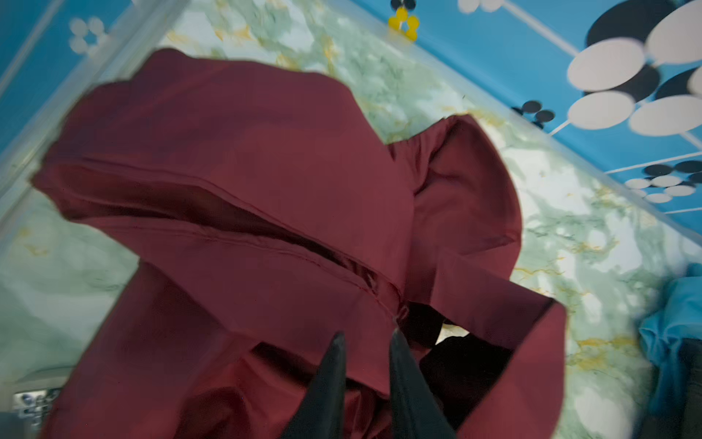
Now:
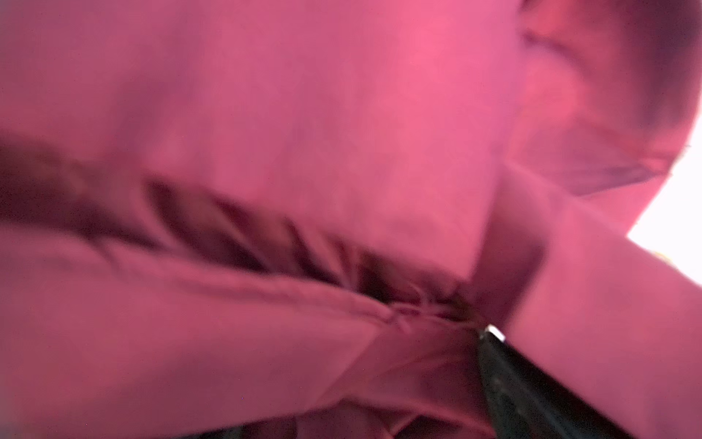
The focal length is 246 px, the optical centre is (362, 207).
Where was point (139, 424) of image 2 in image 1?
on the gripper
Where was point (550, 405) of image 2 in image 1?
on the gripper
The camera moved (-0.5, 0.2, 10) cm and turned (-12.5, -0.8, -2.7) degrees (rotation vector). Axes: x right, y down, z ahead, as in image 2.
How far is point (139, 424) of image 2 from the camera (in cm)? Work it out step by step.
In image 1: it moves with the camera, so can't triangulate
Estimated depth ≈ 5.1 cm
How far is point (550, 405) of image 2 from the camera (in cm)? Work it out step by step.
In image 1: it moves with the camera, so can't triangulate
Estimated depth ≈ 6.1 cm
